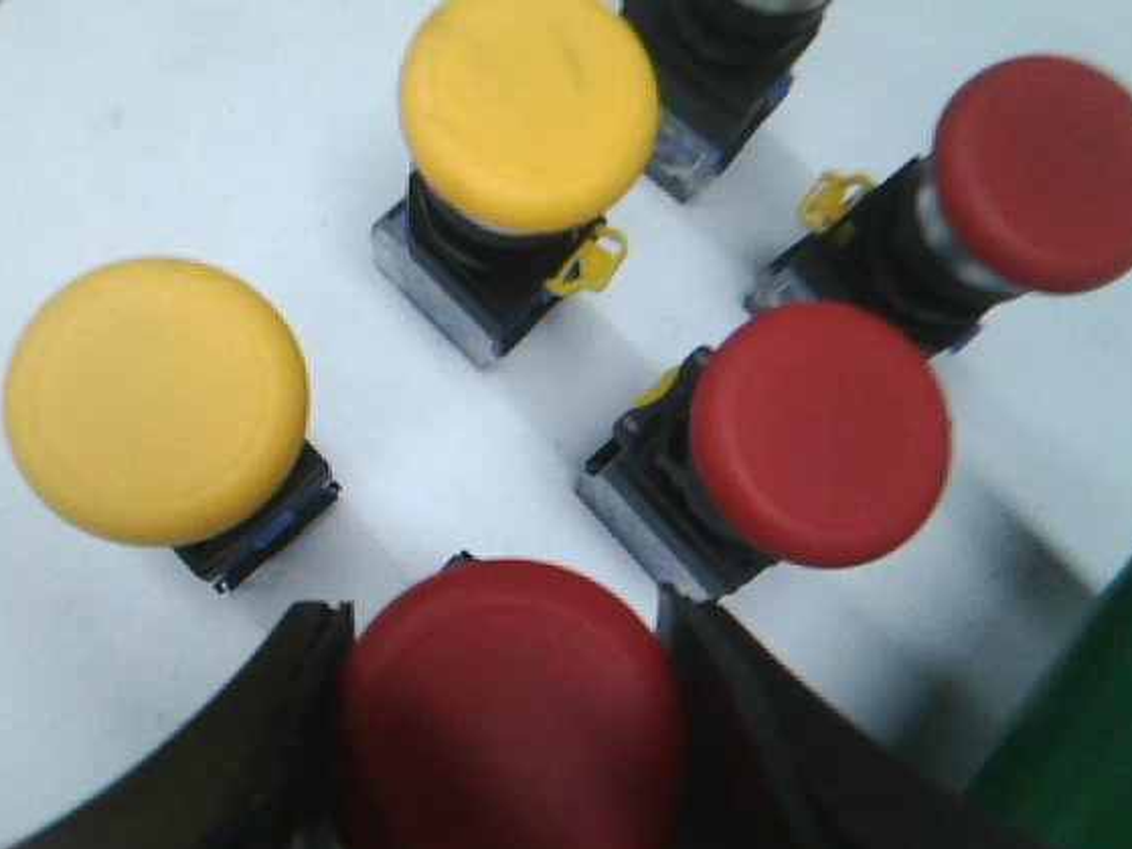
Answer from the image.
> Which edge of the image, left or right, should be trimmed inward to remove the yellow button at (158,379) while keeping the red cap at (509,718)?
Left
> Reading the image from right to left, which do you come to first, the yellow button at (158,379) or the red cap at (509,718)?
The red cap
